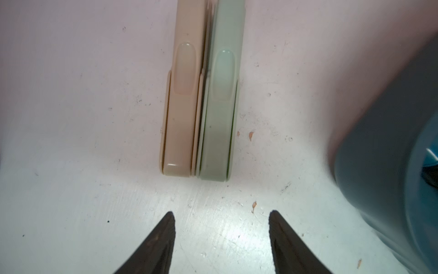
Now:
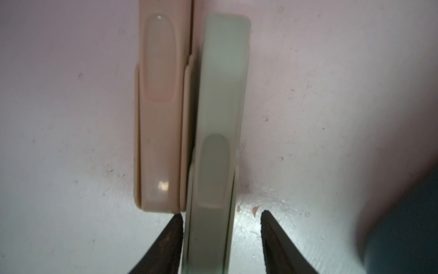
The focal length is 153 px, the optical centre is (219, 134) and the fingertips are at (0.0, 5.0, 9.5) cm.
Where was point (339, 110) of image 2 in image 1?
[307, 60]
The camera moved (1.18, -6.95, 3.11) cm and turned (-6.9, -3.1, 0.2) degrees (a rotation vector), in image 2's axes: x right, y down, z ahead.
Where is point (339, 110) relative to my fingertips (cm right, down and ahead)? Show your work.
Same point in image 1: (307, 60)
Lens distortion: small, but non-square pixels can throw off triangulation
Depth by eye ≈ 10.4 cm
Right of the camera = (x − centre x) × depth ÷ focal length = (339 − 219) × 10.4 ÷ 153 = 8.2 cm
Down from the camera = (y − centre y) × depth ÷ focal length = (110 − 134) × 10.4 ÷ 153 = -1.6 cm
From the fingertips = (right, down, depth) − fingertips = (8.2, -1.6, 10.4) − (0.0, 5.0, 9.5) = (8.2, -6.6, 0.9) cm
Between the fingers? no
